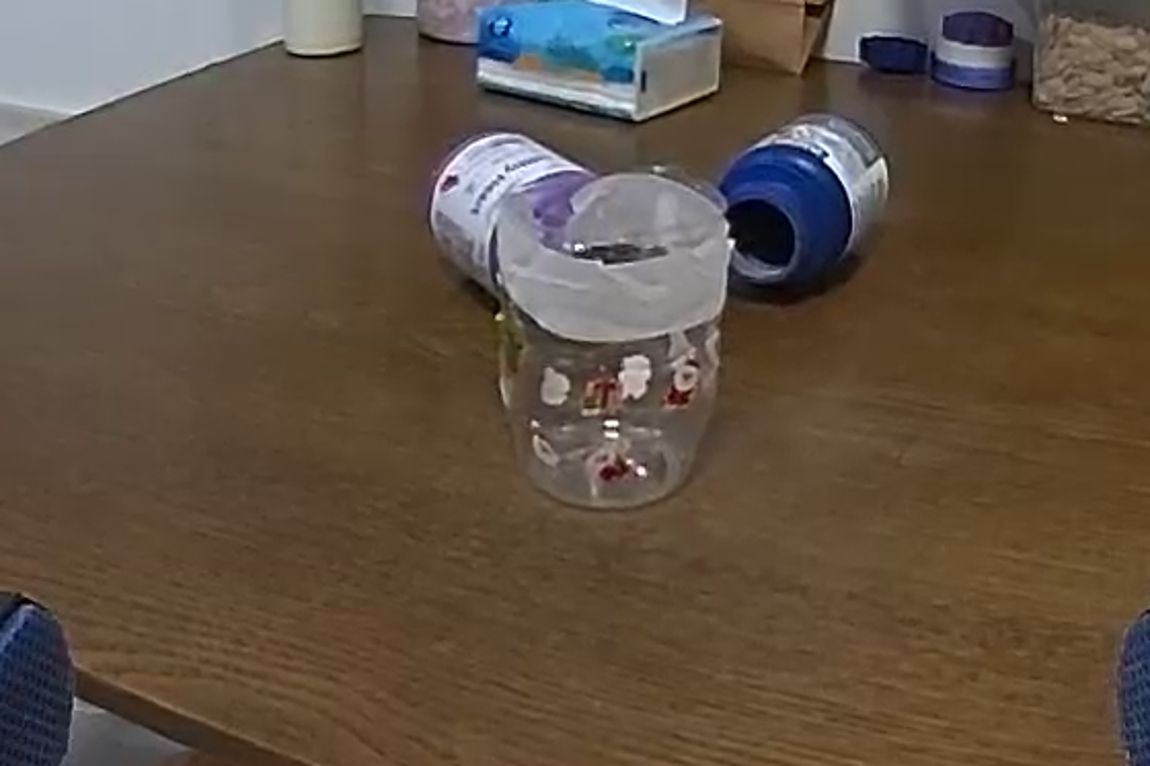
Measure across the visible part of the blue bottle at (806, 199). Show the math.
Real size ≈ 7.2 cm
Endpoints: (795, 121), (819, 284)
Size in pixels = √((819 - 795)² + (284 - 121)²) = 165 px
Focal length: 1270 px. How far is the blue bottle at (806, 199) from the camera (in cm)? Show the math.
Depth = focal length × real size / size in pixels = 1270 × 7.2 / 165 = 55.4 cm
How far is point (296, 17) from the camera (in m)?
0.952
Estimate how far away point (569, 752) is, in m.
0.287
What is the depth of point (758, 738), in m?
0.292
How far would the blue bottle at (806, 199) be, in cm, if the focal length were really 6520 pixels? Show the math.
Depth = focal length × real size / size in pixels = 6520 × 7.2 / 165 = 284.5 cm
